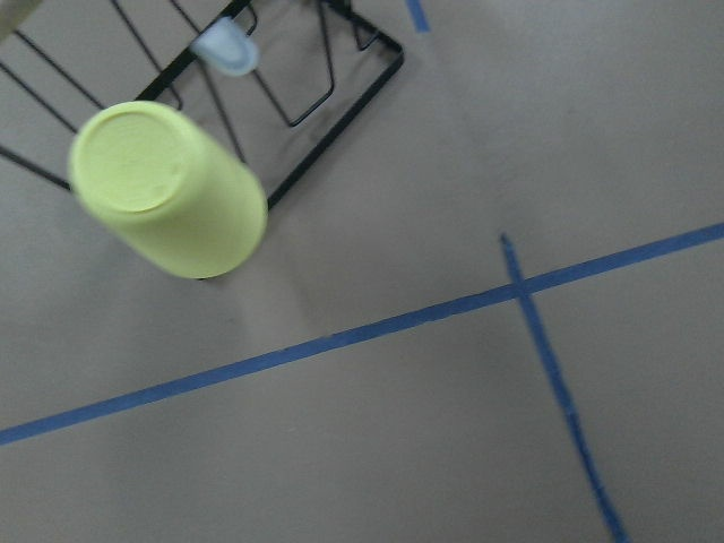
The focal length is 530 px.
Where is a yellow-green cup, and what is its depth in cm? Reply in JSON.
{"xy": [149, 174], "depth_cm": 22.5}
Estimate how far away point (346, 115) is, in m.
0.387
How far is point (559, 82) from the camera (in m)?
0.377
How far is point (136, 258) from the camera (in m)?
0.384
